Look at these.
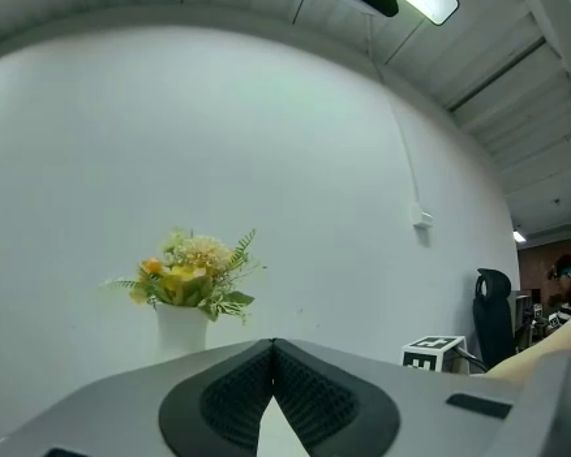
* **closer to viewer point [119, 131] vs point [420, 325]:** point [119, 131]
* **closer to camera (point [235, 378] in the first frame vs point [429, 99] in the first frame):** point [235, 378] in the first frame
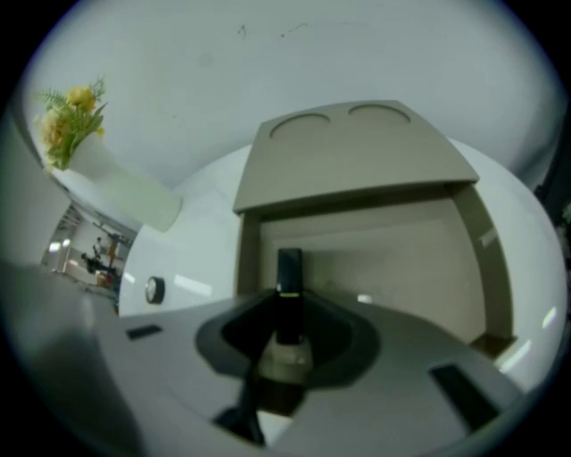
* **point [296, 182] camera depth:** 10.5 centimetres
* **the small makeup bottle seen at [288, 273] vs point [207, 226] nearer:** the small makeup bottle seen at [288, 273]
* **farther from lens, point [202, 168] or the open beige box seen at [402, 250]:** point [202, 168]
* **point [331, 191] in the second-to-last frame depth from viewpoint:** 61.8 centimetres
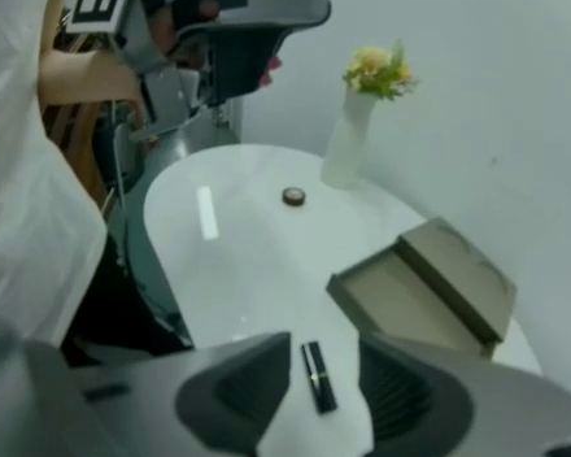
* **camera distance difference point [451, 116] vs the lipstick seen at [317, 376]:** 17.5 centimetres
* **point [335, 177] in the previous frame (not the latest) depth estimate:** 9.5 centimetres
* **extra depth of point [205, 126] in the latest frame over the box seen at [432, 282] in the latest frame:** 319.3 centimetres
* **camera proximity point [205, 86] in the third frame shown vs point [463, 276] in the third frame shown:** point [205, 86] in the third frame shown
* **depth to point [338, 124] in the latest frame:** 41.2 centimetres
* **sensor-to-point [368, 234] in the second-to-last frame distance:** 11.0 centimetres
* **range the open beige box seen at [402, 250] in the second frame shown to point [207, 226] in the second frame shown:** 24.6 centimetres
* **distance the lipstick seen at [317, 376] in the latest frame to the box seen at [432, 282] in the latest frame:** 24.3 centimetres
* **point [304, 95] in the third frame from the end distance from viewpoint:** 71.6 centimetres
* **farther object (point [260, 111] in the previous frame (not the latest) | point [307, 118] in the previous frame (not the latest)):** point [260, 111] in the previous frame (not the latest)
